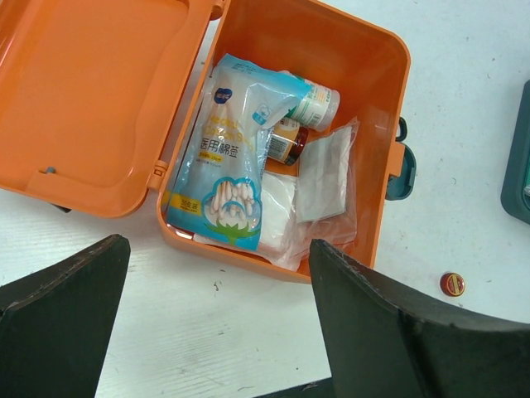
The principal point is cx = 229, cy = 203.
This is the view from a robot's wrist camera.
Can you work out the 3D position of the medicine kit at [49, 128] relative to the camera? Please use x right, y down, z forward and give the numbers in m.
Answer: (-0.132, -0.055, 0.262)
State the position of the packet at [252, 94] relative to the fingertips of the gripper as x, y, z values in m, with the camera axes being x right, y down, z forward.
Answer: (0.025, -0.111, 0.162)
